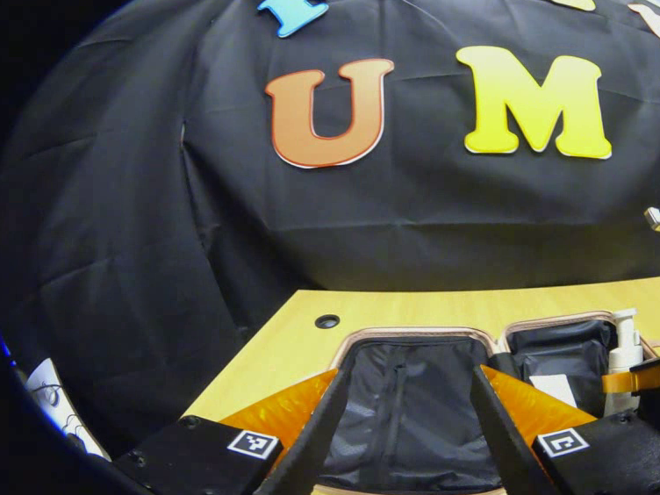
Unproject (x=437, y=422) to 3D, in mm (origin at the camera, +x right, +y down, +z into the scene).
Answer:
(100, 219, 232)

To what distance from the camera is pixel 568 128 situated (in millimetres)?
360

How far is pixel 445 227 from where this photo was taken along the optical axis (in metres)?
0.533

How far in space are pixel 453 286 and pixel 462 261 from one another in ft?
0.233

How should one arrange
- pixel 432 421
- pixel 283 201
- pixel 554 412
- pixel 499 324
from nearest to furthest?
1. pixel 554 412
2. pixel 432 421
3. pixel 499 324
4. pixel 283 201

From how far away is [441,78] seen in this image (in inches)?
17.49

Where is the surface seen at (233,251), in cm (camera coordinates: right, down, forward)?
(-26.6, 1.0, 73.4)

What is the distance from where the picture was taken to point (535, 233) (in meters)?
0.460

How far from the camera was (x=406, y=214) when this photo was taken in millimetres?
555

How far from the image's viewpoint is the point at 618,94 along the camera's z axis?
264 millimetres

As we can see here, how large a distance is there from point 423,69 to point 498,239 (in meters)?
0.450

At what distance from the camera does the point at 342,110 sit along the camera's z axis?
546 millimetres

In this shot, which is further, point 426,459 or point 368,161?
point 368,161

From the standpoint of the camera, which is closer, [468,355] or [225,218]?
[468,355]

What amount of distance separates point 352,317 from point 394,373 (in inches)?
9.08

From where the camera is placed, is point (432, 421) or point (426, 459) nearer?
point (426, 459)

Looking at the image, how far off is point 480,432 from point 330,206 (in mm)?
544

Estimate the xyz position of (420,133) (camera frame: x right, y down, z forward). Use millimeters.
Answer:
(167, -263, 497)

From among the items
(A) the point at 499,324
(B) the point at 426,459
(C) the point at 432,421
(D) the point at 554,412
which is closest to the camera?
(D) the point at 554,412

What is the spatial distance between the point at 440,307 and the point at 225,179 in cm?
60.6

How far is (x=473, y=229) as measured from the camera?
0.511 metres

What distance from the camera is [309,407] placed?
0.104 m

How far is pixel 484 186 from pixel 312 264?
439 millimetres
